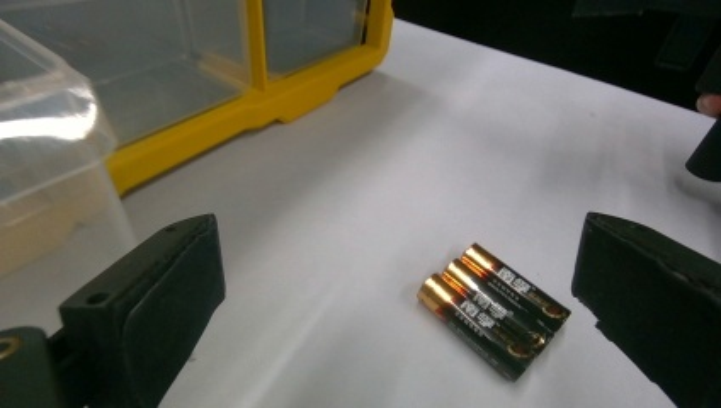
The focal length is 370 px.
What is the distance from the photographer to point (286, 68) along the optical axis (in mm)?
247

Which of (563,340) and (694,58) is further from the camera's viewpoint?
(694,58)

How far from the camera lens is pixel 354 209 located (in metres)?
0.20

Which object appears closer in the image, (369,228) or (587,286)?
(587,286)

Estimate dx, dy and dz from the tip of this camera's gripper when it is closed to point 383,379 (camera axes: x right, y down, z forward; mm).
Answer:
(-1, 58, 24)

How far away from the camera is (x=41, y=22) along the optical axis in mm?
132

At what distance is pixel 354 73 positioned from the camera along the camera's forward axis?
0.29 metres

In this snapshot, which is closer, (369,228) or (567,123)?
(369,228)

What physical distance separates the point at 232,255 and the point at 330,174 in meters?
0.08

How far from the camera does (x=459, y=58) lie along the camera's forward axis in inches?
14.69

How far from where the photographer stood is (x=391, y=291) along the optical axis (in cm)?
16.6

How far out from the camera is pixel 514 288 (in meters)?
0.16

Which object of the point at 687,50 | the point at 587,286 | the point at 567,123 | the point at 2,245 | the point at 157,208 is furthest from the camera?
the point at 567,123

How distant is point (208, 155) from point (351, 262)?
0.11m

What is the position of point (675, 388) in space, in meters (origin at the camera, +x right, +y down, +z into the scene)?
(0.055, 0.032, 0.064)

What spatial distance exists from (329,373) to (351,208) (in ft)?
0.29

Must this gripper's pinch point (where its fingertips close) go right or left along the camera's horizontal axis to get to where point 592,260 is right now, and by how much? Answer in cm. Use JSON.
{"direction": "right", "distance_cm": 4.3}

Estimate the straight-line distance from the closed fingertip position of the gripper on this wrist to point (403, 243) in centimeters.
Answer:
7.6

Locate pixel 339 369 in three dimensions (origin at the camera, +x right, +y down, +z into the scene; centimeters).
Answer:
(-0.8, 6.2, 13.9)

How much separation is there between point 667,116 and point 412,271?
31.2 cm

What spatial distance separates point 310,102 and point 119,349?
227 mm

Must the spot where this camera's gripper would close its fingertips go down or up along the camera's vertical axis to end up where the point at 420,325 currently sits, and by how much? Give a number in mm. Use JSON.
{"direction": "down", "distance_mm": 44}

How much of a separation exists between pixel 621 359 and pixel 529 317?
0.148ft

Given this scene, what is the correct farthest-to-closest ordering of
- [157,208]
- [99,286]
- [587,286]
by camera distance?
[157,208], [587,286], [99,286]

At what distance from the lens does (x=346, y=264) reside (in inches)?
6.85

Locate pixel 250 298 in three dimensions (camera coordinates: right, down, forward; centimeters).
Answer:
(-4.6, 4.0, 15.5)

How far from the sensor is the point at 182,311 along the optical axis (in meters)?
0.07
